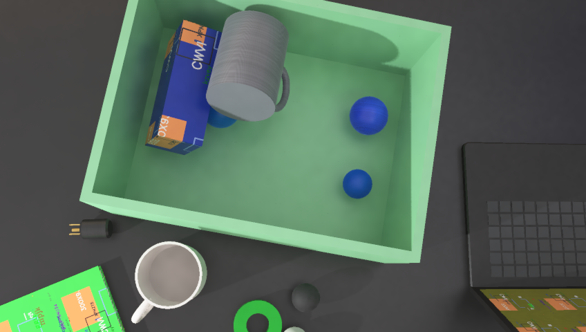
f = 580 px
| measured distance the mug at (x=249, y=68) to the spot at (x=294, y=45) | 18 centimeters |
| front-most of the mug at (x=249, y=68), the spot at (x=432, y=304) | The mug at (x=249, y=68) |
| range to the spot at (x=235, y=243) | 83 centimeters |
| the spot at (x=468, y=168) distance from lens | 87 centimeters |
| the spot at (x=490, y=302) observed depth | 79 centimeters |
